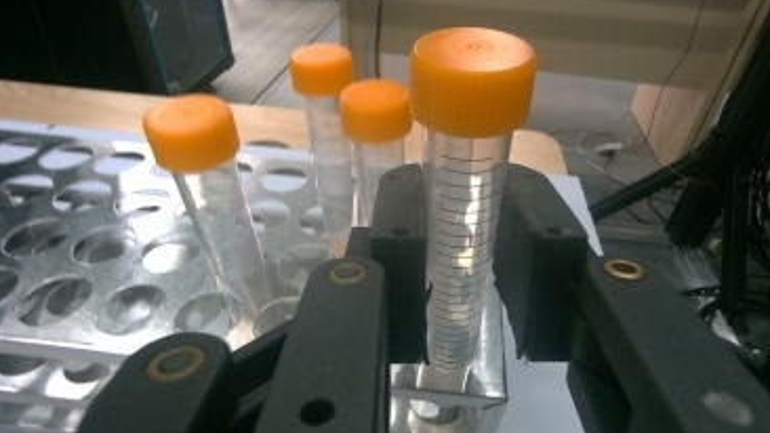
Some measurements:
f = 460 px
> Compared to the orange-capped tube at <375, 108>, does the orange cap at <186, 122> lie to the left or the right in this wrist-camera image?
Left
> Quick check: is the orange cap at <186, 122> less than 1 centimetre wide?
No
